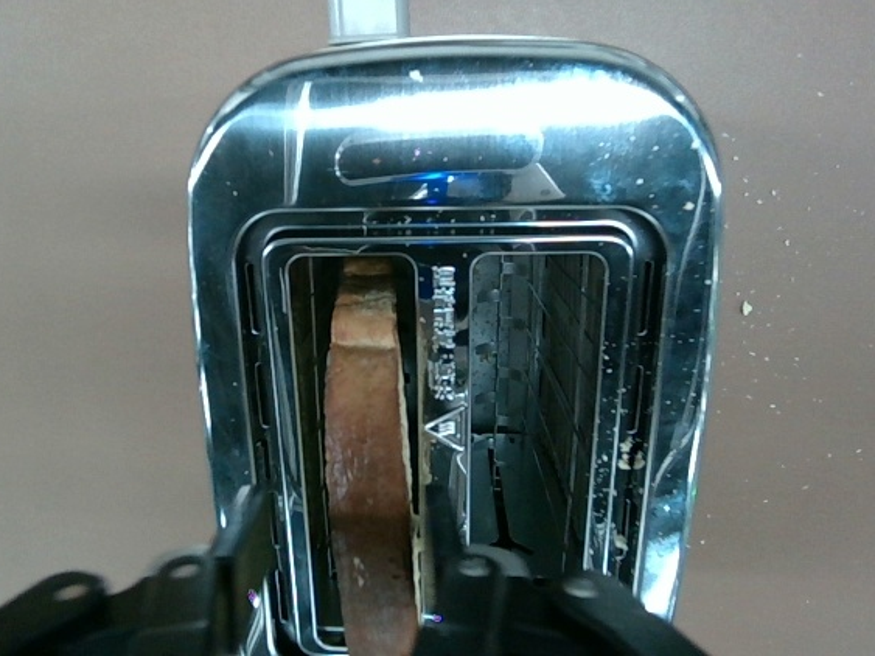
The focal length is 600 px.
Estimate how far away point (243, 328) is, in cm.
17.6
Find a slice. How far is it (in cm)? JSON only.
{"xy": [369, 478], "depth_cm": 14.0}
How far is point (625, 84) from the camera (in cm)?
15.0
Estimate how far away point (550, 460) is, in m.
0.234
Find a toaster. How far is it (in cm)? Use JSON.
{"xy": [530, 177], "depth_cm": 15.6}
